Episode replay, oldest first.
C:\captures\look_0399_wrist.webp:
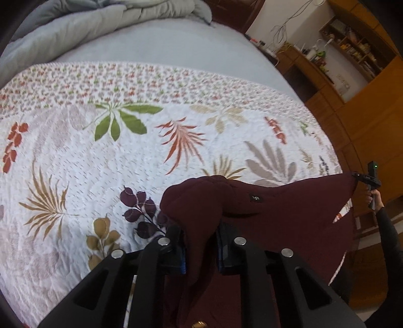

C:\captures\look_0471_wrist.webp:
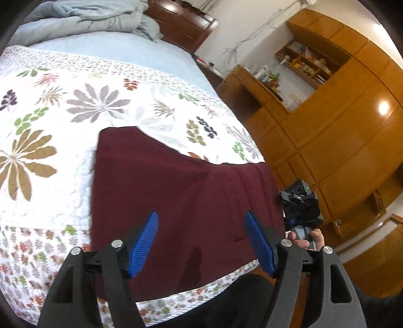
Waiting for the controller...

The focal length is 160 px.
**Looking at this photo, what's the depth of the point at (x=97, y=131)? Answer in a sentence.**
The z-distance from the camera to the point at (x=97, y=131) is 0.225 m.

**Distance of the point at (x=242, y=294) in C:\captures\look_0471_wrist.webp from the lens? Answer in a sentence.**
The distance between the lens and the point at (x=242, y=294) in C:\captures\look_0471_wrist.webp is 0.208 m.

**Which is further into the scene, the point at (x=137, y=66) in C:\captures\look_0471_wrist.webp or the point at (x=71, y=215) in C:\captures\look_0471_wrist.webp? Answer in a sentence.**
Given the point at (x=137, y=66) in C:\captures\look_0471_wrist.webp and the point at (x=71, y=215) in C:\captures\look_0471_wrist.webp, the farther one from the lens is the point at (x=137, y=66) in C:\captures\look_0471_wrist.webp.

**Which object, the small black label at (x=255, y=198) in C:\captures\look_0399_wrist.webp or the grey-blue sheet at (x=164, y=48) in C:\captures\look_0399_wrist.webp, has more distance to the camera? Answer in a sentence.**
Of the small black label at (x=255, y=198) in C:\captures\look_0399_wrist.webp and the grey-blue sheet at (x=164, y=48) in C:\captures\look_0399_wrist.webp, the camera is farther from the grey-blue sheet.

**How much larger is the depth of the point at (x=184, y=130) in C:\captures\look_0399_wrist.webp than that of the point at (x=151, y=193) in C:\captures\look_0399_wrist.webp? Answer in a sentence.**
The camera's distance to the point at (x=184, y=130) in C:\captures\look_0399_wrist.webp is greater than its distance to the point at (x=151, y=193) in C:\captures\look_0399_wrist.webp by 0.069 m.

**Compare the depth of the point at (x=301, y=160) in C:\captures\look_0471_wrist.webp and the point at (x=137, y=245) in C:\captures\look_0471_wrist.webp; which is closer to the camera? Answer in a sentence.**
Comparing the point at (x=301, y=160) in C:\captures\look_0471_wrist.webp and the point at (x=137, y=245) in C:\captures\look_0471_wrist.webp, the smaller distance from the camera belongs to the point at (x=137, y=245) in C:\captures\look_0471_wrist.webp.

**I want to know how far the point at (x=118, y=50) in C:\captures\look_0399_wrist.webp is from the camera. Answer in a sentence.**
The point at (x=118, y=50) in C:\captures\look_0399_wrist.webp lies at roughly 0.286 m from the camera.

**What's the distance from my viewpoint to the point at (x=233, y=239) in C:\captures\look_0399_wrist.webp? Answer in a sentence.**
The z-distance from the camera to the point at (x=233, y=239) in C:\captures\look_0399_wrist.webp is 0.077 m.

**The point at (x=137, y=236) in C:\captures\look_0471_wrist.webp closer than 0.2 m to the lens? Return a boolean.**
true

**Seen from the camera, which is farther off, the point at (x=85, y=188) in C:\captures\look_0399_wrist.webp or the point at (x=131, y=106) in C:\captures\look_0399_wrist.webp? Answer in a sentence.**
Of the point at (x=85, y=188) in C:\captures\look_0399_wrist.webp and the point at (x=131, y=106) in C:\captures\look_0399_wrist.webp, the one sitting further away is the point at (x=131, y=106) in C:\captures\look_0399_wrist.webp.

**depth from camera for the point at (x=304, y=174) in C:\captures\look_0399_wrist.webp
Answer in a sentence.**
The z-distance from the camera to the point at (x=304, y=174) in C:\captures\look_0399_wrist.webp is 0.341 m.

